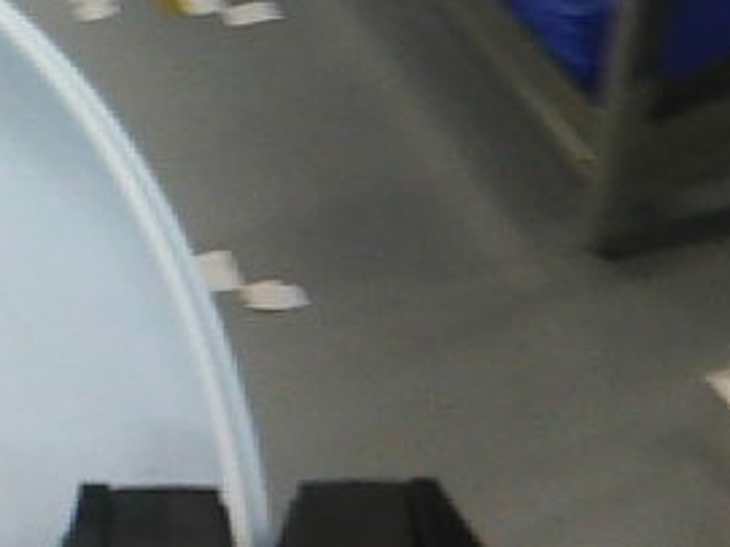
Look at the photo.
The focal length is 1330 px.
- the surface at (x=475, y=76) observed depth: 1.77 metres
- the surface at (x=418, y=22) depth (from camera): 1.87 metres
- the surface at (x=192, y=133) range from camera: 1.71 metres
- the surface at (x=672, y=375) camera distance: 1.41 metres
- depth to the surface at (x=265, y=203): 1.60 metres
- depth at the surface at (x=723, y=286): 1.49 metres
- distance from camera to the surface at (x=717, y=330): 1.46 metres
